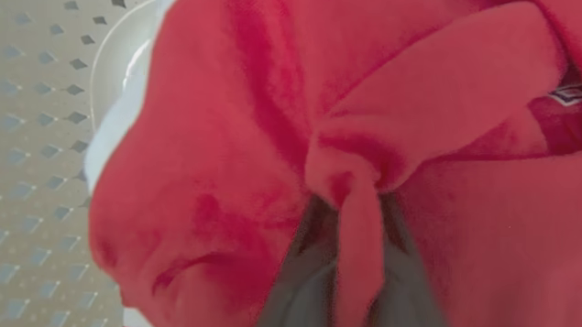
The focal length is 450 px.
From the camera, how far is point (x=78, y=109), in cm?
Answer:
19.2 cm
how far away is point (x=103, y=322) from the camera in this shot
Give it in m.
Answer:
0.193 m
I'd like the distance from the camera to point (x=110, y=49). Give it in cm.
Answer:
19.9 cm
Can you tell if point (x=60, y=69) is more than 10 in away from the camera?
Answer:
no
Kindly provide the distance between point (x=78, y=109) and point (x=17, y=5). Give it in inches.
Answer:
1.8 in
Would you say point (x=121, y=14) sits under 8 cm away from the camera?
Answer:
no
